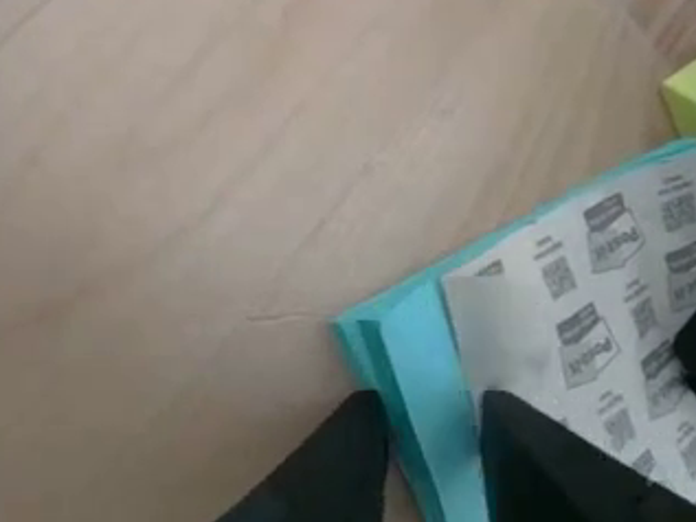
true distance the point at (62, 60) to the point at (308, 365) (mm)	50
dist the point at (512, 468) to the point at (192, 44) (mm)	68
farther of the point at (510, 185) and the point at (192, 44)	point at (510, 185)
camera depth of the point at (7, 406) (mm)	84
